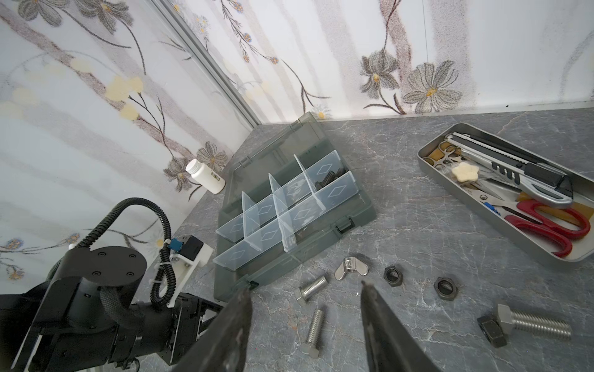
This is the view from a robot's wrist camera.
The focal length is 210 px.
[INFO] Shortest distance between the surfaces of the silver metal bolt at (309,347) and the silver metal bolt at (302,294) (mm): 19 mm
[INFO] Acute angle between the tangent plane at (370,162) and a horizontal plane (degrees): 0 deg
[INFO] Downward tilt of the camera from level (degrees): 40 deg
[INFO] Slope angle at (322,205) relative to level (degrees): 90 deg
